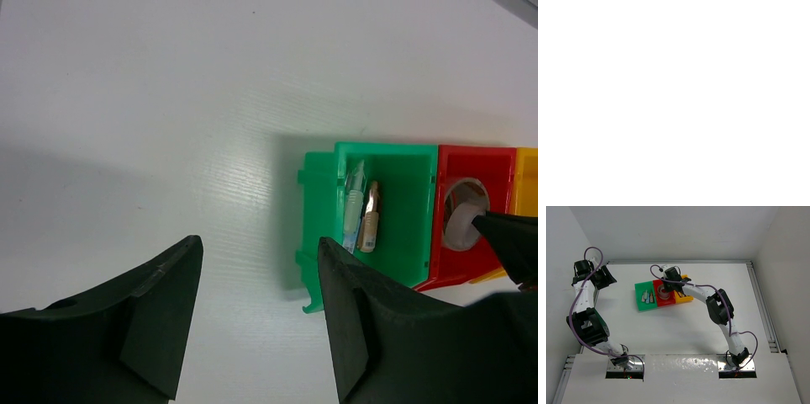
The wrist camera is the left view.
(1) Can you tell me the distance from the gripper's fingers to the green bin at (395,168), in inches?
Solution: 10.1 in.
